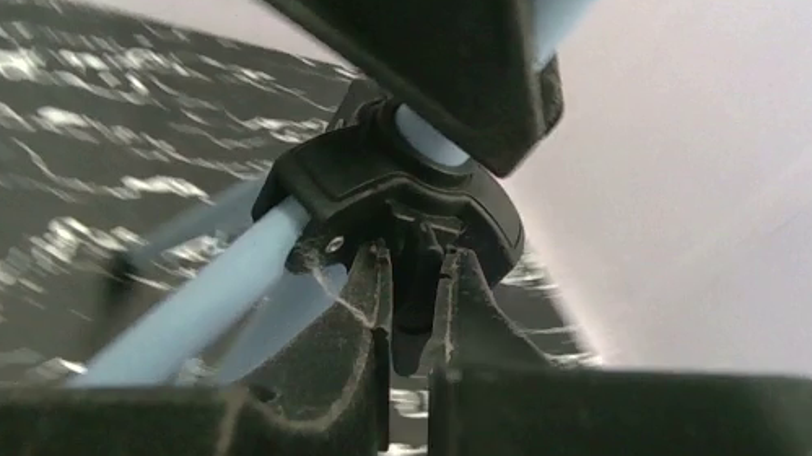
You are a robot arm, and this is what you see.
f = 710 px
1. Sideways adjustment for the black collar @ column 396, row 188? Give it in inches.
Left 0.2 inches
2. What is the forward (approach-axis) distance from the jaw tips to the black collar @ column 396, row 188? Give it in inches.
0.3 inches
